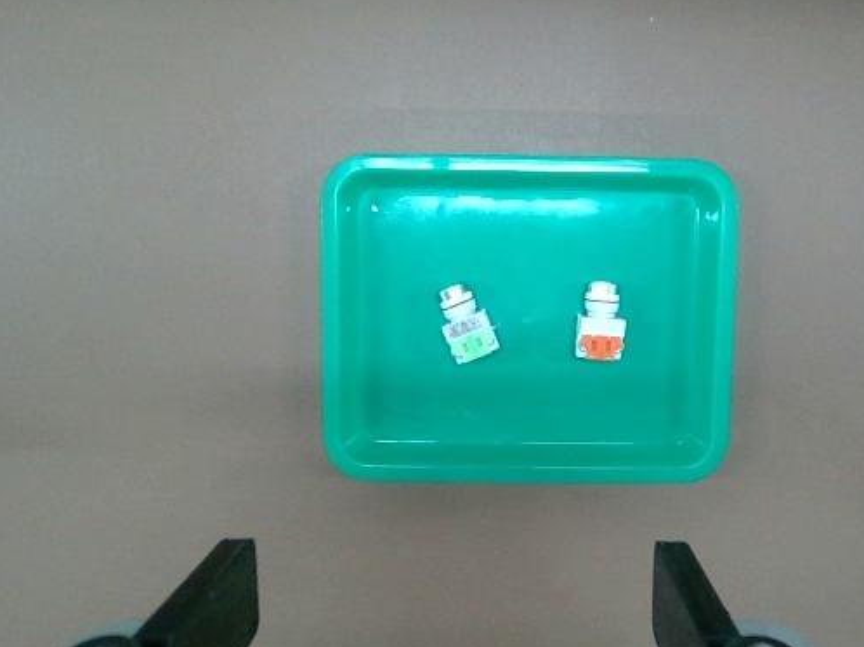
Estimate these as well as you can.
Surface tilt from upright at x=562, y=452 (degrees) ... 26 deg
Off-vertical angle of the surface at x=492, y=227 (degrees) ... 90 deg
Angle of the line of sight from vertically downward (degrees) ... 8 deg
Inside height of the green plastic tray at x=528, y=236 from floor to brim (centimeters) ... 3 centimetres
